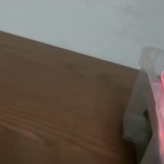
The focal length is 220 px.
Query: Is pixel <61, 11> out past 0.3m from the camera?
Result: Yes.
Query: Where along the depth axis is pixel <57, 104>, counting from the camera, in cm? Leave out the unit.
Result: 40.1
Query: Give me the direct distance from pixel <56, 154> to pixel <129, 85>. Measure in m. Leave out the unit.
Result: 0.296
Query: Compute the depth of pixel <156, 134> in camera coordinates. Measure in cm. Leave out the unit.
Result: 23.1
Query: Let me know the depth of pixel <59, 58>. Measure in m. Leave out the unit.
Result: 0.563
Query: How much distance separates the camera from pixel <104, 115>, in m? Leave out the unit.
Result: 0.416
